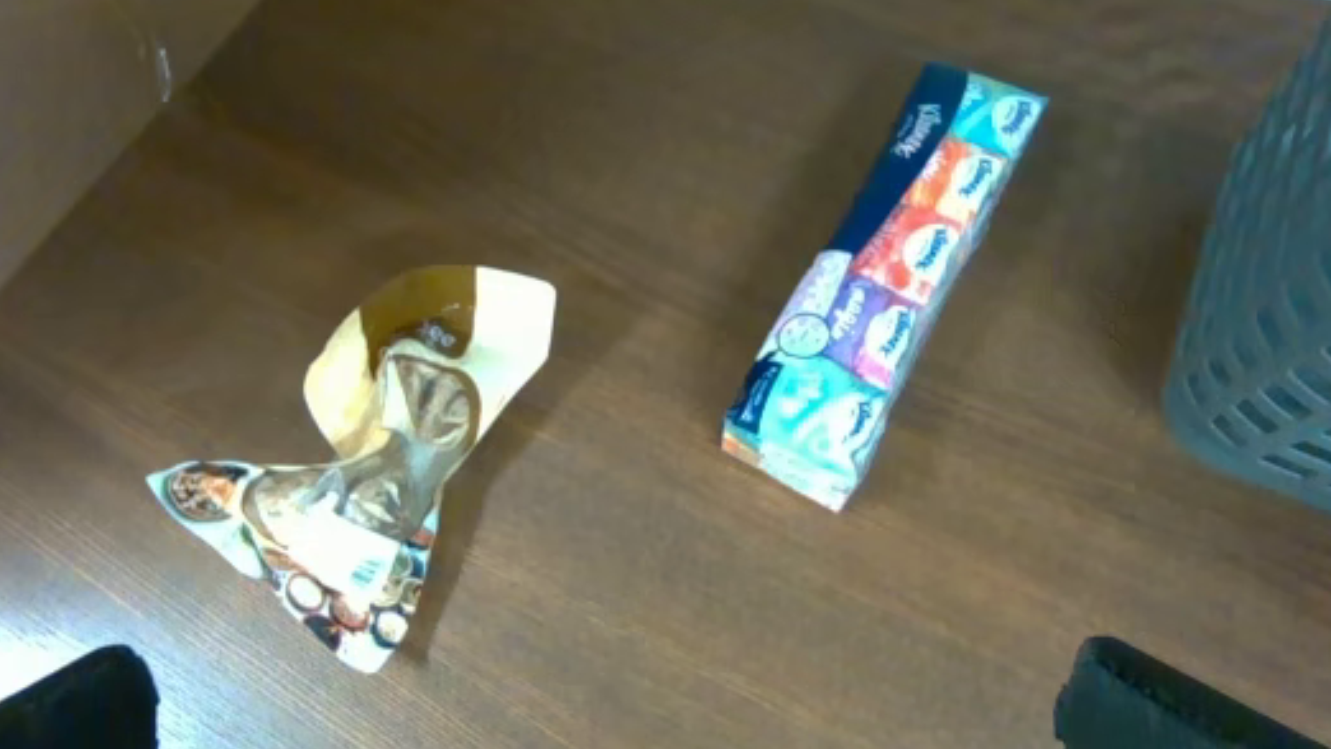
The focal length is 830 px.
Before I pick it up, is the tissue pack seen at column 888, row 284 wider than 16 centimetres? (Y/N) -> N
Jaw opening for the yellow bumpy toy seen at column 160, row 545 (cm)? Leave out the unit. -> Not in view
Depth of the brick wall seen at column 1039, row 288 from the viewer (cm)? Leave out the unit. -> Not in frame
